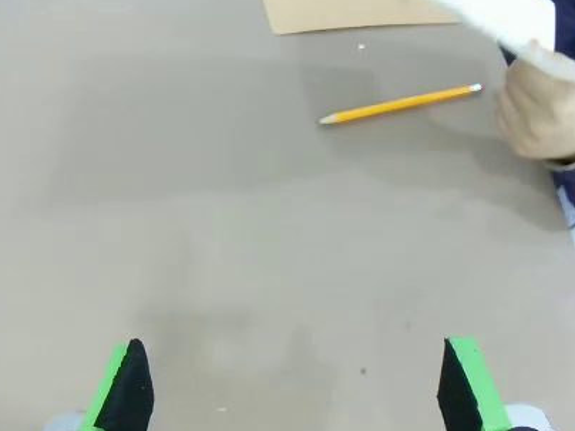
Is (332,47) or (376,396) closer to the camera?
(376,396)

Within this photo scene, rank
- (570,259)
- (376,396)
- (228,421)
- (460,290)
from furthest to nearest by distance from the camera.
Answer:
1. (570,259)
2. (460,290)
3. (376,396)
4. (228,421)

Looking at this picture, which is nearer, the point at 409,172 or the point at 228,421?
the point at 228,421

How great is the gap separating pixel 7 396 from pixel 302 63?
14.38 inches

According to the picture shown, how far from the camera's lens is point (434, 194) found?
438 millimetres

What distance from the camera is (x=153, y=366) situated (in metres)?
0.355

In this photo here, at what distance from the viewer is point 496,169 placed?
1.509ft

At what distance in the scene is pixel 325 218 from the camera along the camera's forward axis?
0.411 m

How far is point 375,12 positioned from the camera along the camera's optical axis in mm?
478

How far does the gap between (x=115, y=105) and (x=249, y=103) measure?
0.364 feet

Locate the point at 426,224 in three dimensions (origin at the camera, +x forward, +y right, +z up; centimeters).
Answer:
(42.9, 11.8, -0.7)

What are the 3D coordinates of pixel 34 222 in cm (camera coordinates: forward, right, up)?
(36.2, -19.2, -0.6)

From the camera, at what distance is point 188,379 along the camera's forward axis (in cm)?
35.7

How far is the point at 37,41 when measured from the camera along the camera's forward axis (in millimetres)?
398

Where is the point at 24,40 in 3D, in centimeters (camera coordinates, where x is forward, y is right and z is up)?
(39.6, -23.2, 15.2)

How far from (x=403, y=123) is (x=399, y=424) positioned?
25.9 centimetres

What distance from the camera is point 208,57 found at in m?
0.428

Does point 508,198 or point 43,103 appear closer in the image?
point 43,103

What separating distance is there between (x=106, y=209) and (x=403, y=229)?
239 millimetres

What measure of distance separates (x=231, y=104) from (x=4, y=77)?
0.199m

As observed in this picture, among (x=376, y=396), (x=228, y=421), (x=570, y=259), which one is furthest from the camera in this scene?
(x=570, y=259)

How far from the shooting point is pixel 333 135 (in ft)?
1.417

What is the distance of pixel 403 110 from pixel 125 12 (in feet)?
0.874
